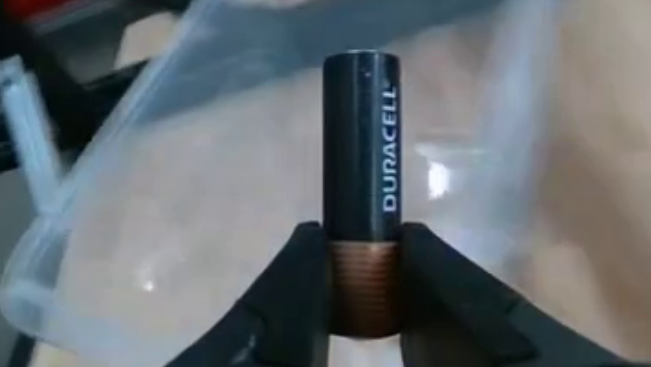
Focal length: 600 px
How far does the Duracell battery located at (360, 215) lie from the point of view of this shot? I'd say 0.100 m.
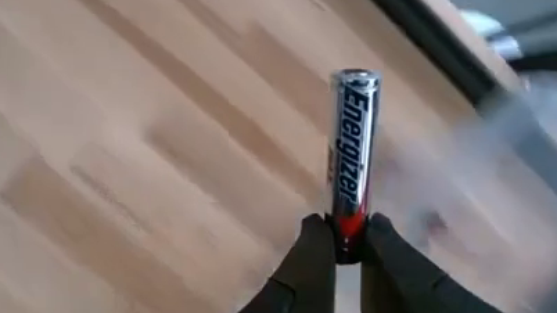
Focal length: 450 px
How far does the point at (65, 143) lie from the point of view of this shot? I'd say 0.312 m.
